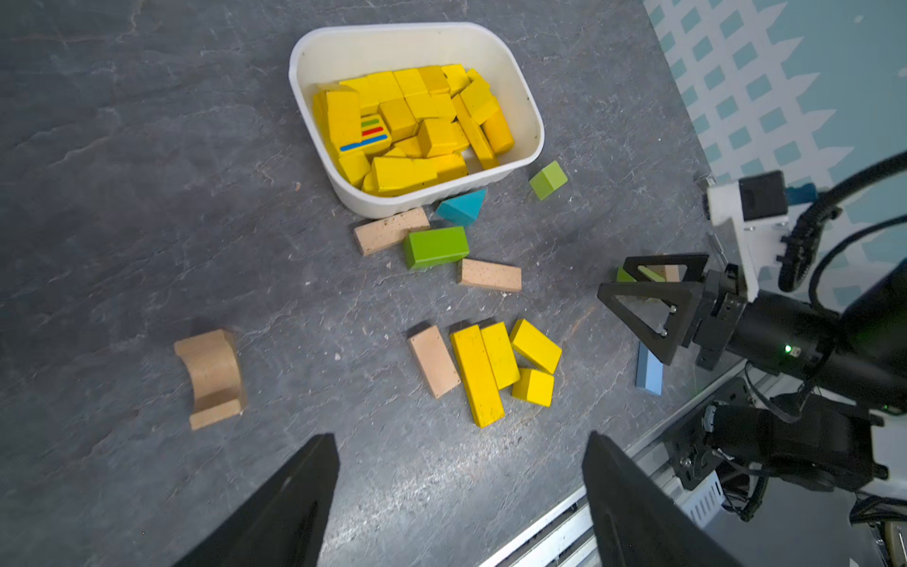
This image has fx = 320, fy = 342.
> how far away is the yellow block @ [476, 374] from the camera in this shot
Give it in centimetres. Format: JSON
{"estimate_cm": 31.6}
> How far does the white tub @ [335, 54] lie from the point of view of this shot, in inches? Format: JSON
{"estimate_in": 11.8}
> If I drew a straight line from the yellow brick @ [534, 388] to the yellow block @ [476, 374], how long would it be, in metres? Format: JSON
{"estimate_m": 0.061}
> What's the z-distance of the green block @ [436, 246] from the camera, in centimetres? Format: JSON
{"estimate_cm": 31.4}
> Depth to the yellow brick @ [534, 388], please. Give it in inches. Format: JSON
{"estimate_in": 12.7}
